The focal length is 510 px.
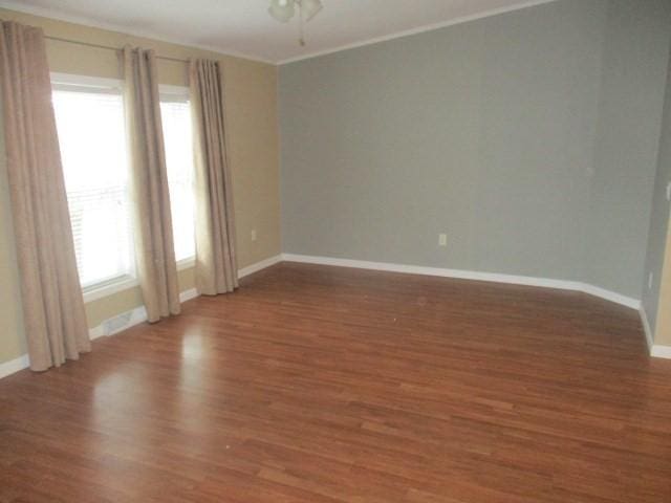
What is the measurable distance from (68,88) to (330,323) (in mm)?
2629

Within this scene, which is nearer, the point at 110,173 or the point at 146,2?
the point at 146,2

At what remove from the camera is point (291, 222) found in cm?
640

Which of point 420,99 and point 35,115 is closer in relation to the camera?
point 35,115

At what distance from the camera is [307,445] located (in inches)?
101

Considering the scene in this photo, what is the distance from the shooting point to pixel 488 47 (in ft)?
16.8

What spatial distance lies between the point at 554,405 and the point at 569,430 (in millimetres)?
267

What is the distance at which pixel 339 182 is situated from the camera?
6.05 meters

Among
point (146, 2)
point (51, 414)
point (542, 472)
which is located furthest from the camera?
point (146, 2)

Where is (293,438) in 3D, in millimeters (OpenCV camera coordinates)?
(-218, 960, 2635)

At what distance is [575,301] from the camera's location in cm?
480

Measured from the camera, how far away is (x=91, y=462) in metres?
2.45

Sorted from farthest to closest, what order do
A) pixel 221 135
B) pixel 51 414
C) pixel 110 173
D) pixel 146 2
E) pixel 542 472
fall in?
pixel 221 135
pixel 110 173
pixel 146 2
pixel 51 414
pixel 542 472

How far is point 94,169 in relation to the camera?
154 inches

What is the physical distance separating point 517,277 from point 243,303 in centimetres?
283

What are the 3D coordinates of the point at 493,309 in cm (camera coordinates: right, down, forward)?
(142, 52, 462)

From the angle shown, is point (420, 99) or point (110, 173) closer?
point (110, 173)

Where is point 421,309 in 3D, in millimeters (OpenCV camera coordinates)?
(780, 525, 4633)

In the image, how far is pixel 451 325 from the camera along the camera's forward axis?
13.9 ft

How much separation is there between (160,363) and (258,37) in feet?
9.93

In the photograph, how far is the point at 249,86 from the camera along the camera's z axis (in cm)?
555

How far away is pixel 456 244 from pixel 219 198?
2559 mm

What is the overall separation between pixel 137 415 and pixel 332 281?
2.98m
